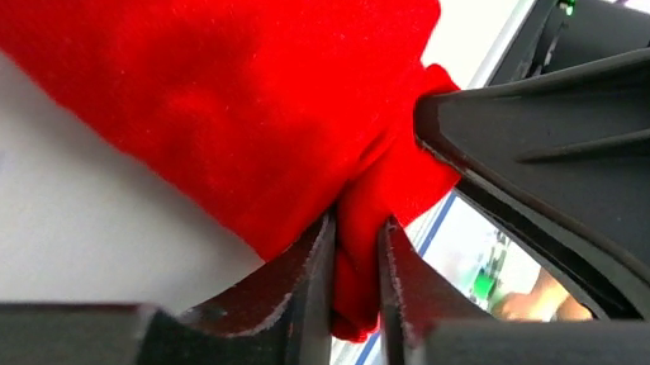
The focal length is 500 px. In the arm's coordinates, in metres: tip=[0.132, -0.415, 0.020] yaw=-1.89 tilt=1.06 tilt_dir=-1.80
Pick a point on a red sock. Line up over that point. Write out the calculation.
Red sock: at (229, 14)
Going straight down, the gripper lands at: (327, 208)
Error right in the picture ≈ -0.022 m
Error up in the picture ≈ 0.077 m
Picture right, in the arm's axes = (cos(yaw), sin(yaw)) = (cos(-1.89), sin(-1.89)) = (-0.314, -0.949)
Picture up, in the arm's axes = (-sin(yaw), cos(yaw)) = (0.949, -0.314)
Move = error right × picture right + error up × picture up = -0.022 × (-0.314, -0.949) + 0.077 × (0.949, -0.314) = (0.080, -0.003) m
Goal = tip + move = (0.132, -0.415) + (0.080, -0.003) = (0.212, -0.418) m
Length of the move = √(0.080² + (-0.003)²) = 0.080 m
Lined up before moving (within 0.02 m)? 0.080 ≥ 0.02, so no
